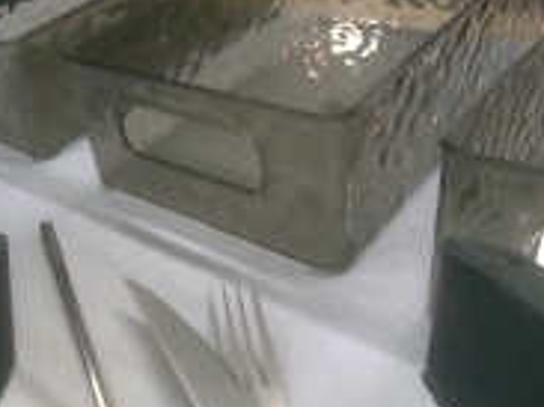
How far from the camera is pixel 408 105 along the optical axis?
0.284 metres

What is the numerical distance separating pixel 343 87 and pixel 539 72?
0.496 feet

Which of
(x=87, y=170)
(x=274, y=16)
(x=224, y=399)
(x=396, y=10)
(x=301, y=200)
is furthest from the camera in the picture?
(x=396, y=10)

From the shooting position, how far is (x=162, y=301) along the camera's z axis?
0.253m

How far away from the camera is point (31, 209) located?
0.335 m

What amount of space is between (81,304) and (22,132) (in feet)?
0.463

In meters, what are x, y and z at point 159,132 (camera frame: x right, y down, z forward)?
(-0.057, -0.036, 0.321)

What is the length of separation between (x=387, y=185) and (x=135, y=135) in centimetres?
12.2

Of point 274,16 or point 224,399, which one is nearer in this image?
point 224,399

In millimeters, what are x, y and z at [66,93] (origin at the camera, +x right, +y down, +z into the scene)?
(-122, -66, 372)

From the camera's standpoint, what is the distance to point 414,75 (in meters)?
0.278

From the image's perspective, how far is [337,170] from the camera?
0.252 meters

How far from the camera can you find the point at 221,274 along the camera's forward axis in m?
0.287

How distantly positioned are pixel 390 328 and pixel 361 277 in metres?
0.030

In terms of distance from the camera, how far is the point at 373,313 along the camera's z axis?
0.264 meters

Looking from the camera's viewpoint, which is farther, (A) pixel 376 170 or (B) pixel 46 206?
(B) pixel 46 206

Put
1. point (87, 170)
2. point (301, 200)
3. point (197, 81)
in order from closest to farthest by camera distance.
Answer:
point (301, 200) < point (87, 170) < point (197, 81)

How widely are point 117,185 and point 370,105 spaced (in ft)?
0.494

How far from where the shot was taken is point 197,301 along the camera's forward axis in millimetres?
274

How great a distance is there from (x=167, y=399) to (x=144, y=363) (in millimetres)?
21

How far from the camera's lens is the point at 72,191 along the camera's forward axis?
0.347 metres

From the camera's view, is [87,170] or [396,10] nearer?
[87,170]

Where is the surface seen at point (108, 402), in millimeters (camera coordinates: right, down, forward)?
(-61, 74, 231)
